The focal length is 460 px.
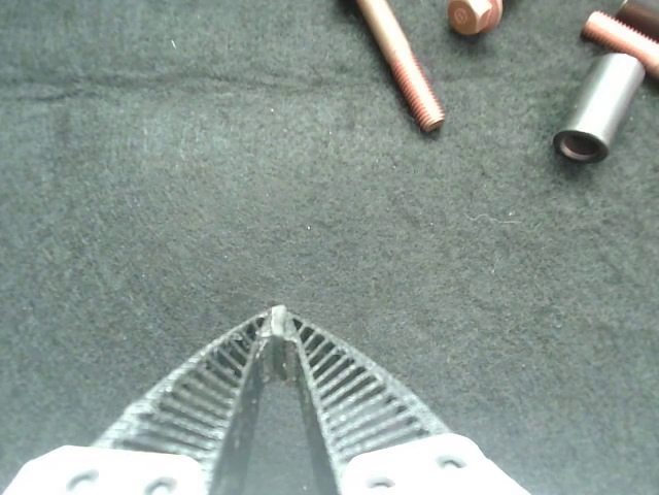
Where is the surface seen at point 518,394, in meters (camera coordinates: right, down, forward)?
(0.059, 0.047, 0.147)

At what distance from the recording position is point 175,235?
6.41 inches

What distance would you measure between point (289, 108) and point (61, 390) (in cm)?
12.3

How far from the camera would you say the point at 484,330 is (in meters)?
0.152

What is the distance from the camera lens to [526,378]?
14.8cm

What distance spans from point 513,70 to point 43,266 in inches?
7.13

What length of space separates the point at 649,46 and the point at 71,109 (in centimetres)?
21.0

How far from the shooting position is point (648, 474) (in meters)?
0.141

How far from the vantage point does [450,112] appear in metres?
0.168

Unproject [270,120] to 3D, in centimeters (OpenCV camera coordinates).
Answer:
(-2.2, -4.6, 17.0)

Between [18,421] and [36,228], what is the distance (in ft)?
0.211

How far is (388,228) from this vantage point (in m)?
0.158

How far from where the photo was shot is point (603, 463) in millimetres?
142

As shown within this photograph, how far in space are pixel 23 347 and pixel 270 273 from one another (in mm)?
85

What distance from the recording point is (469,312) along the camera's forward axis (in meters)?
0.153

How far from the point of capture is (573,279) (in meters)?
0.154

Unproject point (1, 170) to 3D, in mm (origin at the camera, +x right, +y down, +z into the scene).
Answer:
(-116, -26, 165)

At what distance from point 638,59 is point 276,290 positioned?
152 millimetres
